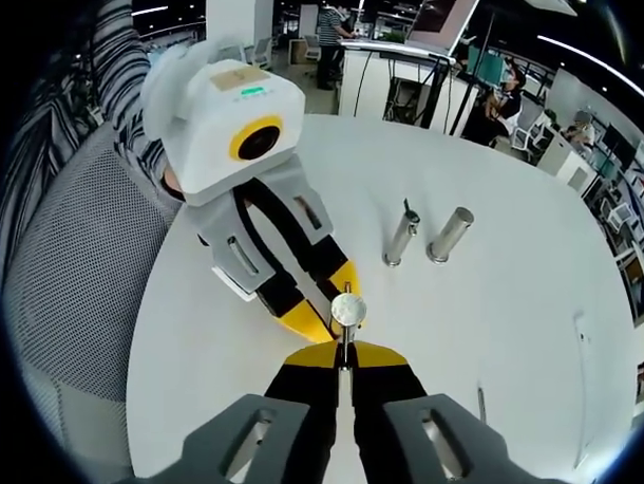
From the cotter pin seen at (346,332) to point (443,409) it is 77 millimetres.
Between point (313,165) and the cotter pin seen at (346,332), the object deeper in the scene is point (313,165).
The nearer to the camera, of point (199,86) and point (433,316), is point (199,86).
